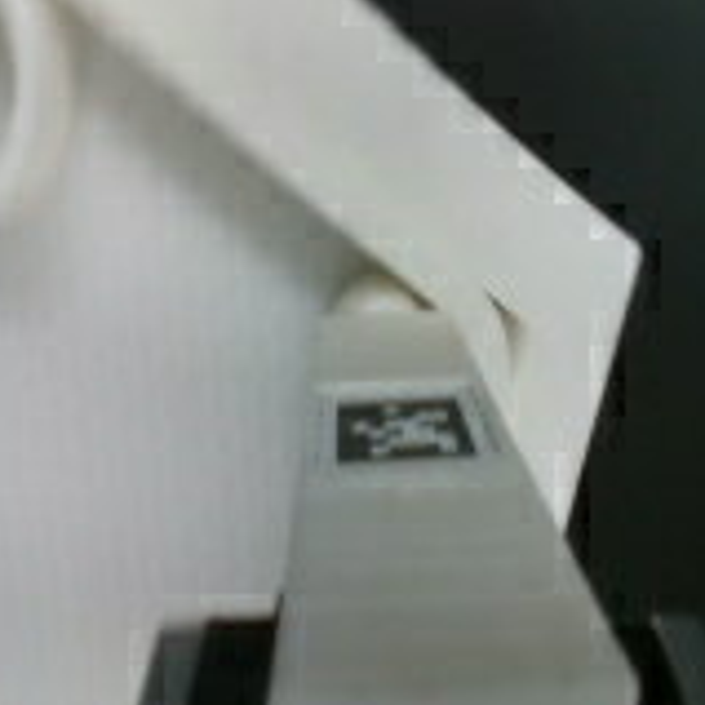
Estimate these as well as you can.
Question: So is pixel (476,19) further from the camera than 3 inches, would you say?
A: Yes
B: No
Answer: A: Yes

Question: distance camera pixel (294,414)
A: 7.4 inches
B: 5.2 inches
C: 10.8 inches
Answer: A: 7.4 inches

Question: What's the depth of pixel (525,197) in this frame?
A: 9.1 inches
B: 13.3 inches
C: 19.4 inches
D: 6.3 inches
Answer: D: 6.3 inches

Question: Which is at less depth: pixel (463,192) or pixel (144,277)?
A: pixel (463,192)
B: pixel (144,277)
Answer: A: pixel (463,192)

Question: Guess how far pixel (192,410) is from the lens.
A: 7.4 inches
B: 5.0 inches
Answer: A: 7.4 inches

Question: Given 4 inches, is pixel (649,538) nearer the camera than that?
A: Yes
B: No
Answer: B: No

